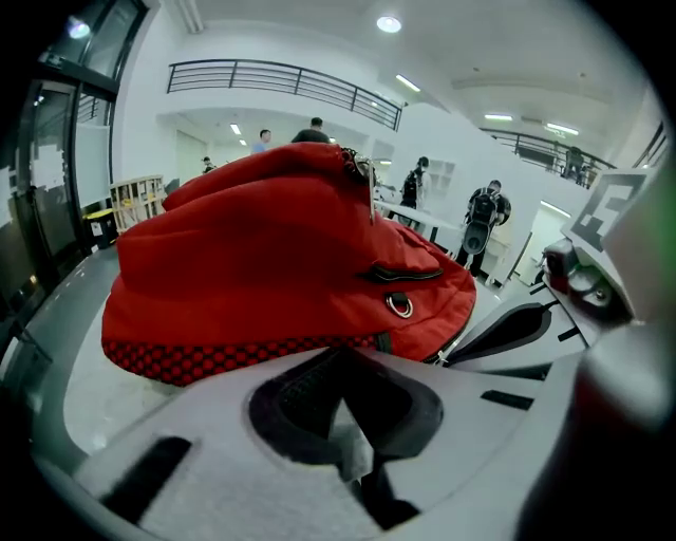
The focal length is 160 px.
(1) Locate any bag with one point.
Solution: <276, 244>
